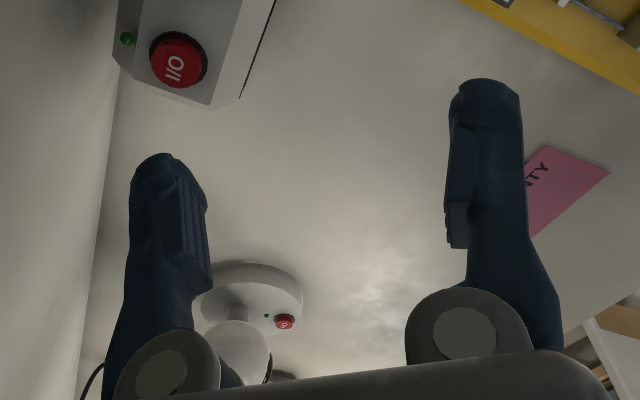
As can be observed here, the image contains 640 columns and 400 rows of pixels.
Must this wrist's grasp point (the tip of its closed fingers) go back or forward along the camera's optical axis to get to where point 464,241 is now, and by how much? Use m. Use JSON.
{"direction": "back", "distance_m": 0.030}

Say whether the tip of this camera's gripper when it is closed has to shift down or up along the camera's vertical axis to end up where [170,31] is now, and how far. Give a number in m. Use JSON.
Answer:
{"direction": "up", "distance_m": 0.055}

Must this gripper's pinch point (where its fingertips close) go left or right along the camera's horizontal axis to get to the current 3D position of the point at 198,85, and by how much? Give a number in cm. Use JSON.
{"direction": "left", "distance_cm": 5.5}

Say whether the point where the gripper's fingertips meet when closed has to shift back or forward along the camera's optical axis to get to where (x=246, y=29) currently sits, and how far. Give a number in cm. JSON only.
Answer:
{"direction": "forward", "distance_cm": 6.0}

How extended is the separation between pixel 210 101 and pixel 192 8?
0.140 feet

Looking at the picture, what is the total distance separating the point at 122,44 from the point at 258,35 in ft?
0.198

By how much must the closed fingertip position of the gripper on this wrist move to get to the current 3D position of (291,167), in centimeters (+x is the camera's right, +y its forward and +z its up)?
(-2.4, 24.9, 1.4)

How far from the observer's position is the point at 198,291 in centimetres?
10.4

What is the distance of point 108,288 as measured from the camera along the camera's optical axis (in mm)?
494

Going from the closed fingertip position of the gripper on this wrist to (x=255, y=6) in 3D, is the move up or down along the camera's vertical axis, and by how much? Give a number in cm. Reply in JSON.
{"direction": "up", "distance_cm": 6.5}

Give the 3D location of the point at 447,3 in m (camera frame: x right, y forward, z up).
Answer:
(0.083, 0.277, 0.128)

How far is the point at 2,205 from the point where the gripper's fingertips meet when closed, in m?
0.143

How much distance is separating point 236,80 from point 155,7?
4.6 centimetres

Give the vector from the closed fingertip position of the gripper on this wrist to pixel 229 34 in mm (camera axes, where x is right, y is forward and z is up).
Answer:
(-37, 57, 55)

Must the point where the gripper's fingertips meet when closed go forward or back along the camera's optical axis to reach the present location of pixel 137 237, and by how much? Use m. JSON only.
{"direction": "back", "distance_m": 0.018}

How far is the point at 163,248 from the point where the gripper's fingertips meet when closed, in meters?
0.050

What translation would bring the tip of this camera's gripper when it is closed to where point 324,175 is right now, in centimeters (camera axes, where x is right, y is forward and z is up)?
(0.5, 25.6, 0.7)

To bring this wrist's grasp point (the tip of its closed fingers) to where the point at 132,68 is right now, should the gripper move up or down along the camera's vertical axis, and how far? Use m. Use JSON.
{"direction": "up", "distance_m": 0.044}

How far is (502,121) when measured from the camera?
9.5 centimetres

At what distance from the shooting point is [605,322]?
1.790 metres
